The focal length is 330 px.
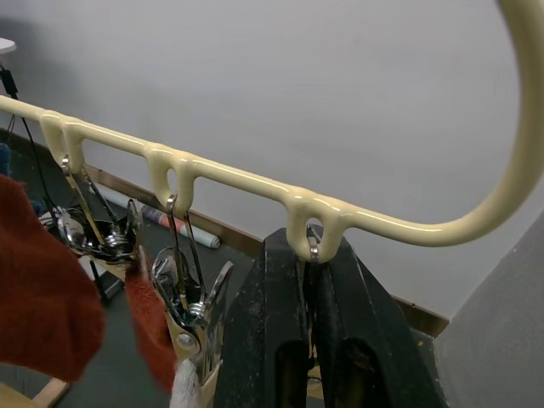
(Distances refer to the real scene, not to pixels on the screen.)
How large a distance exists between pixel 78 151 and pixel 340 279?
0.089 m

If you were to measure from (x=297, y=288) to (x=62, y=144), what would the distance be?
87 millimetres

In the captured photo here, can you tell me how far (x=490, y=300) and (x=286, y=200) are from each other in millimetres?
917

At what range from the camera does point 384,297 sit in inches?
2.70

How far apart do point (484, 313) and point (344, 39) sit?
0.729 meters

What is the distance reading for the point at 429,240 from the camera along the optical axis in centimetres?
6.8

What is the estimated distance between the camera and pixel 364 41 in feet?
2.261

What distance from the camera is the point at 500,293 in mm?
762

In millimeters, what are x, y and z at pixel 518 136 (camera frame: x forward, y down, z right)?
(67, -13, 51)

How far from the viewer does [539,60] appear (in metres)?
0.060

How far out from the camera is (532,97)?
0.062m

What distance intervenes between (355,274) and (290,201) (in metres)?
0.022

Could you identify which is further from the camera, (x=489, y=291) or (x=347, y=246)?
(x=489, y=291)

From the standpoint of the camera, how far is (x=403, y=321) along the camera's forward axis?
0.065 metres

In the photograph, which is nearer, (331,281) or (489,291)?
(331,281)

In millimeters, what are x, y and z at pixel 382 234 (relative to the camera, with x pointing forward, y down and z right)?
(72, 7, 24)

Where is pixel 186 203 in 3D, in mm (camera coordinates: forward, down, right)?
(91, 1, -24)

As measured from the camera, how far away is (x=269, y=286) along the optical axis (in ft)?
0.232

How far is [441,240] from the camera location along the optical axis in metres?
0.068

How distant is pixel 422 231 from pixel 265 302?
3.6 cm
